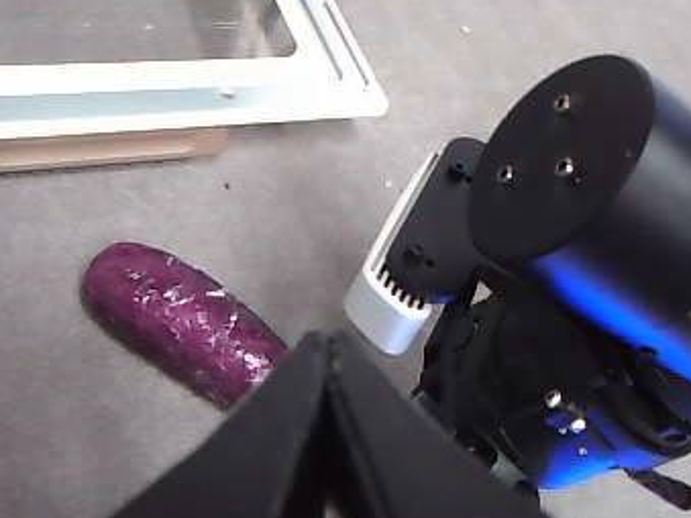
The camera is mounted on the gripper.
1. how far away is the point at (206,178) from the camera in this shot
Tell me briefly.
Looks like 46.6cm.
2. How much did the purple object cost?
I can't tell its price from the photo.
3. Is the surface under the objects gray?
Yes, the surface is gray.
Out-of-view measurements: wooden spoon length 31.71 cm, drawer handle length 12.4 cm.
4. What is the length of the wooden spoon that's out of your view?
31.71 cm
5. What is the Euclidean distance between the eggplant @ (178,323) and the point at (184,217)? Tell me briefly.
Looks like 7.9cm.
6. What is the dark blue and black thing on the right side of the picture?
Part of a robot arm
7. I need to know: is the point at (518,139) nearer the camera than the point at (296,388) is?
no
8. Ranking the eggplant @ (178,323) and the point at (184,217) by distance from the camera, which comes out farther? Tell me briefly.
That would be the point at (184,217).
